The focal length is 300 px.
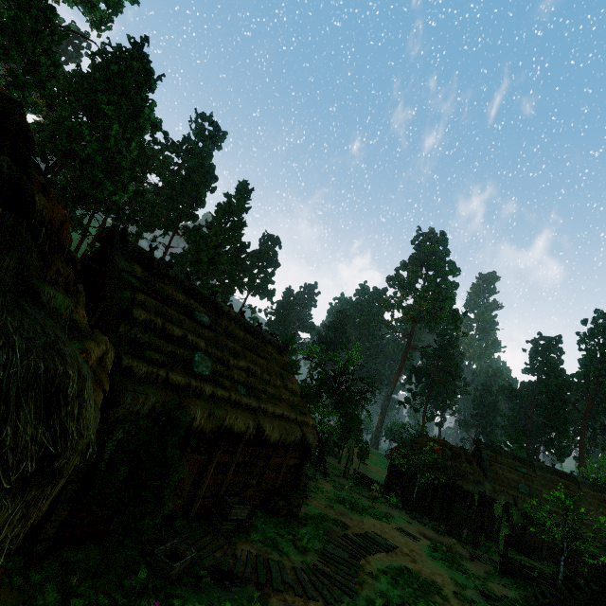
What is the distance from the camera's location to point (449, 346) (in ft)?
219

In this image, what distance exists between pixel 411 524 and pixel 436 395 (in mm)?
48222

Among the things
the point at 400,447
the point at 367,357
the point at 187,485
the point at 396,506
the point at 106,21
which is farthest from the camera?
the point at 367,357

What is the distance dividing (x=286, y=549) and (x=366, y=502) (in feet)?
45.7

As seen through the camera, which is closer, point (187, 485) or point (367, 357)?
point (187, 485)

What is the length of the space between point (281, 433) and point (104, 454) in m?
7.45

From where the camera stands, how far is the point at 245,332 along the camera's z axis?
15609mm

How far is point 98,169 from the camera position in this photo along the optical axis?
3033 centimetres

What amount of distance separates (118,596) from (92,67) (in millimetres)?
39781

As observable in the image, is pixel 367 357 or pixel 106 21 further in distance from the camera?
pixel 367 357

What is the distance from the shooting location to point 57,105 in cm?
2816

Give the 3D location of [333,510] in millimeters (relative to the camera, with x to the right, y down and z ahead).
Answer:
(1722, 11629, 16953)

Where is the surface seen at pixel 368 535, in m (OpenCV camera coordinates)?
(3.31, 11.68, 15.23)

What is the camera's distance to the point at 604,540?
25.8 metres

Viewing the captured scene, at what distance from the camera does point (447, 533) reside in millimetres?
21750

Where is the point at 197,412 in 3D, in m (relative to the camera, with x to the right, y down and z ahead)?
(-3.20, 3.32, 9.19)

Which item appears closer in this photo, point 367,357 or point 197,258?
point 197,258

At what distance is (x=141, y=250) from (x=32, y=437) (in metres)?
10.6

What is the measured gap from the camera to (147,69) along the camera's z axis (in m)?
31.0

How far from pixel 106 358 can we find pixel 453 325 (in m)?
70.2

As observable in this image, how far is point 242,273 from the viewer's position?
200 feet

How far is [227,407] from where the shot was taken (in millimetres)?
10695

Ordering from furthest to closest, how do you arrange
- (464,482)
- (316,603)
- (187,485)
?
(464,482) > (187,485) > (316,603)
